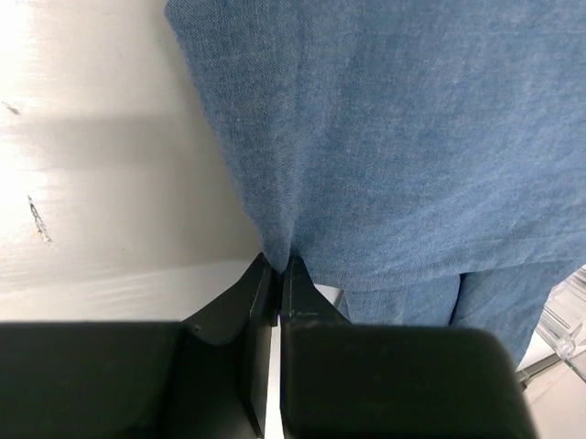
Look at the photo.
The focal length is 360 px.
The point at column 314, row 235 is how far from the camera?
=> I'd estimate 5.6 in.
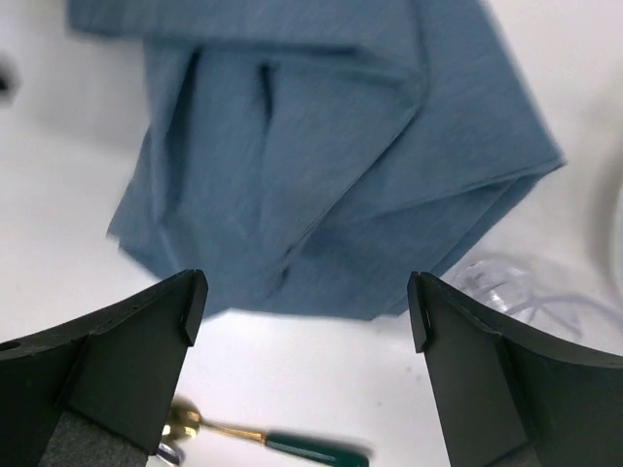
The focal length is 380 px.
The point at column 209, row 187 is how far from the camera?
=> I'd estimate 9.4 in.
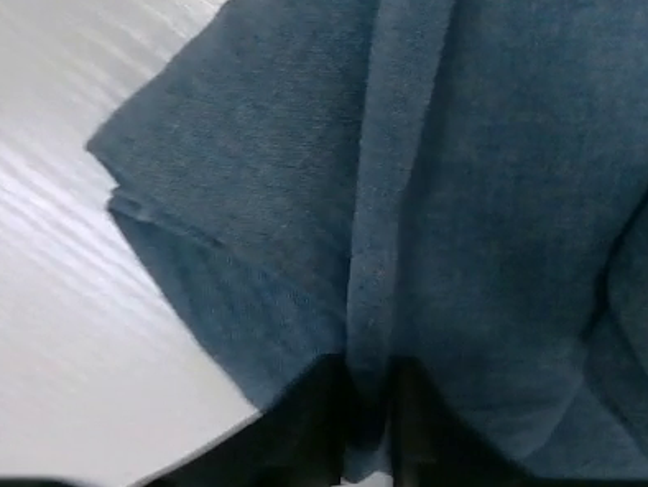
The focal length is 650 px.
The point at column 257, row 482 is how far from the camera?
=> I'd estimate 3.0 in.
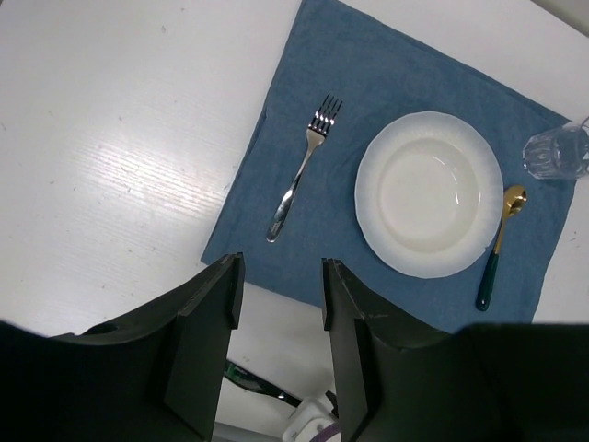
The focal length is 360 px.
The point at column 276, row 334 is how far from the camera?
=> I'd estimate 17.7 in.
